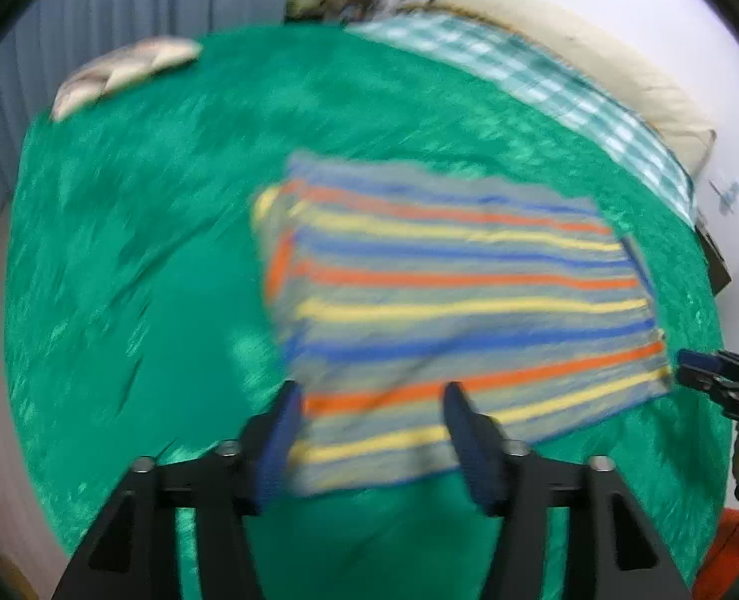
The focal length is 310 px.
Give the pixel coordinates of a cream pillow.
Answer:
(623, 72)

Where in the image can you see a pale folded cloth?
[124,72]

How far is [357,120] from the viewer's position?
1.098 ft

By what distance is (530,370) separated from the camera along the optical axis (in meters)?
0.180

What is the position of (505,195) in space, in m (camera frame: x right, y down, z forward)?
(0.143, -0.110, 0.288)

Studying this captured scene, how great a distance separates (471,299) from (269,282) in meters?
0.133

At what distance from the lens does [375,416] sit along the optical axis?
149 millimetres

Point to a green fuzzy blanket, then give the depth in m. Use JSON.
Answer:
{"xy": [140, 256], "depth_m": 0.179}

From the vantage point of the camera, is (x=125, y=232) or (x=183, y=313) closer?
(x=183, y=313)

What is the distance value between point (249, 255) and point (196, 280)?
4.0 cm

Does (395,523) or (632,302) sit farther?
(632,302)

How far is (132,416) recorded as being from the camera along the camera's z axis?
121mm

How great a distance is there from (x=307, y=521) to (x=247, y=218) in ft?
0.663

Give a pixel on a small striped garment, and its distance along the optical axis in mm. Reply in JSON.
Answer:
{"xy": [449, 297], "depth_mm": 200}

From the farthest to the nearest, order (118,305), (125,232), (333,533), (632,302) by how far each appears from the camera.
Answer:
1. (632,302)
2. (125,232)
3. (118,305)
4. (333,533)

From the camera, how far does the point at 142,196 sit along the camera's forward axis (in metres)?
0.213

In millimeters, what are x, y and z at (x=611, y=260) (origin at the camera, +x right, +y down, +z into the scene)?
(273, -47, 266)

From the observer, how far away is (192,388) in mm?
139

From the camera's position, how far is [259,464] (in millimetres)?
73

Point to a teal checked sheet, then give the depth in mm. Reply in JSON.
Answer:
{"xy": [548, 82], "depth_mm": 853}

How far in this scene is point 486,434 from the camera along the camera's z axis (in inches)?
3.22

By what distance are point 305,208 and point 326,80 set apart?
374 millimetres
